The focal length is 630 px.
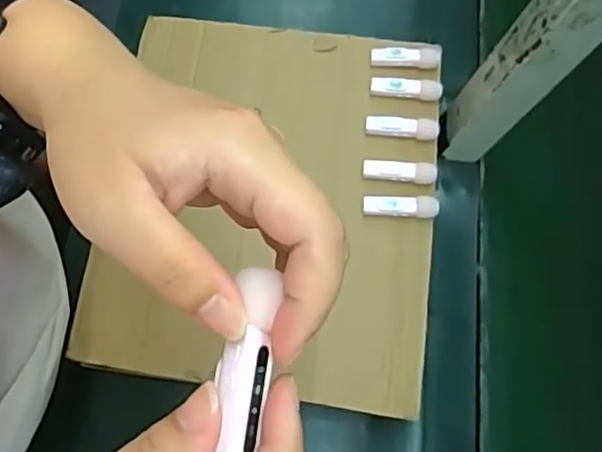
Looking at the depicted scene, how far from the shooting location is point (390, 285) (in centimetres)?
57.0

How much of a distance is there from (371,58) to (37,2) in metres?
0.416

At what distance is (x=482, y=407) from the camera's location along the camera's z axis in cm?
61.8

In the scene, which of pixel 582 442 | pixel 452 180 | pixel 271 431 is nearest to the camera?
pixel 271 431

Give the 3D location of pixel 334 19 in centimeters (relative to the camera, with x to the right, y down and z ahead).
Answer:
(3.6, -23.9, 71.5)

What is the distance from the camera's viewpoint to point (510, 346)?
30.26 inches

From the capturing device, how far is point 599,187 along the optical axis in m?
0.773

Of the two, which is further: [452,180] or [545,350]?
[545,350]

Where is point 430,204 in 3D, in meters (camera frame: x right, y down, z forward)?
(0.110, -0.021, 0.570)

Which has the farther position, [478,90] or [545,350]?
[545,350]

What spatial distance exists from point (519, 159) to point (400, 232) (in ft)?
0.796

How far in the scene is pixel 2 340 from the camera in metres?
0.294

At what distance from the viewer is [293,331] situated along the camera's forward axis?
0.640ft

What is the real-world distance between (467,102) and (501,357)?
1.062ft

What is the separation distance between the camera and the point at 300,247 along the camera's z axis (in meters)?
0.188

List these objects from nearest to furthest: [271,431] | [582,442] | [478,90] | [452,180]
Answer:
[271,431] → [478,90] → [452,180] → [582,442]

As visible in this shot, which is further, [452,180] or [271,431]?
[452,180]

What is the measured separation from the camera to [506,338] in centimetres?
76.7

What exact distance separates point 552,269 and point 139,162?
0.681 meters

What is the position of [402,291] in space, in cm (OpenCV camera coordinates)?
(8.4, 5.5, 56.9)

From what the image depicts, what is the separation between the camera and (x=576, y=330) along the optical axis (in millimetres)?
779

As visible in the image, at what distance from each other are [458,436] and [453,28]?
0.417 meters

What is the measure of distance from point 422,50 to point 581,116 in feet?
0.783
